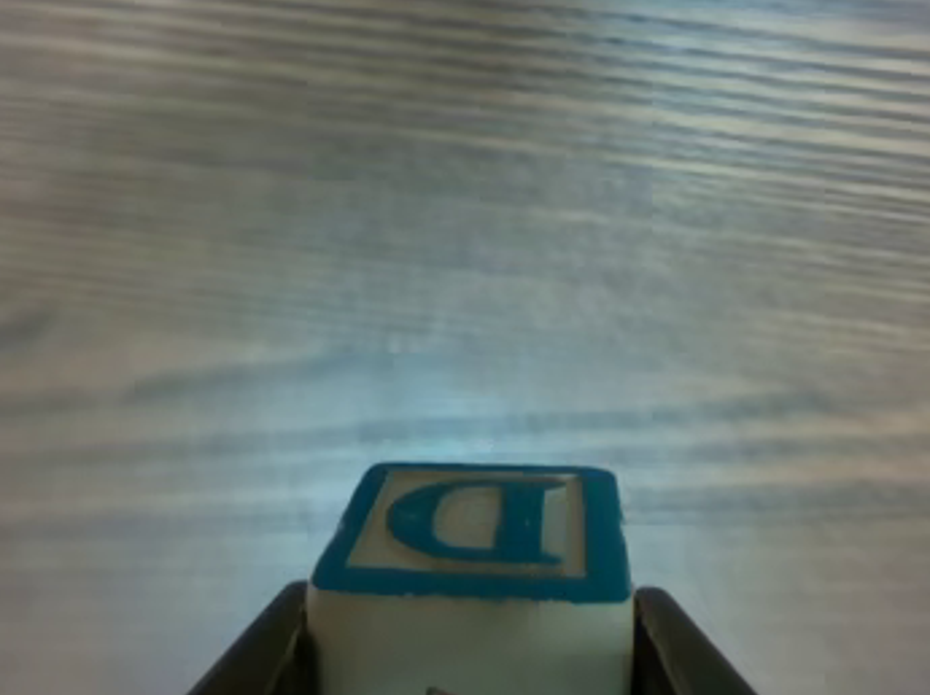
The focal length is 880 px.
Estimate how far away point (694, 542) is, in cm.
21.6
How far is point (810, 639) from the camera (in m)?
0.224
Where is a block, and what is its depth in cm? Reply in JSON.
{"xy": [470, 620], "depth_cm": 7.9}
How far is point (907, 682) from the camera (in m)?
0.228
